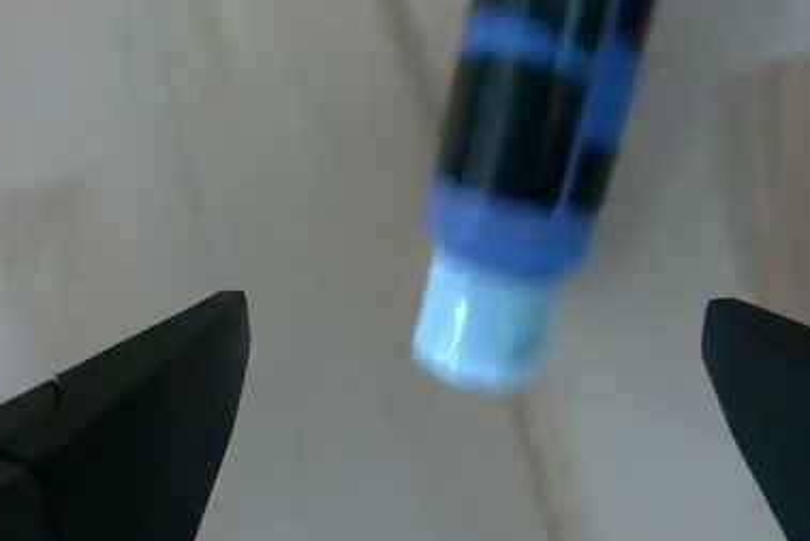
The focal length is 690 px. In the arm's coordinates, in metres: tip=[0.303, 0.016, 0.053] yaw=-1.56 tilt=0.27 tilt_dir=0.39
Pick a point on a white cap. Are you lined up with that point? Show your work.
White cap: pixel (484, 326)
Going straight down, the gripper lands at: (482, 299)
Gap right in the picture ≈ 0.000 m
Gap up in the picture ≈ -0.006 m
Picture right, in the arm's axes = (cos(yaw), sin(yaw)) = (cos(-1.56), sin(-1.56)) = (0.011, -1.000)
Picture up, in the arm's axes = (-sin(yaw), cos(yaw)) = (1.000, 0.011)
Move = gap right * picture right + gap up * picture up = 0.000 * (0.011, -1.000) + (-0.006) * (1.000, 0.011) = (-0.006, 0.000) m
Target = tip + move = (0.303, 0.016) + (-0.006, 0.000) = (0.297, 0.016) m
Length of the move = sqrt((-0.006)^2 + 0.000^2) = 0.006 m
Lined up (within 0.02 m)? 0.006 < 0.02, so yes
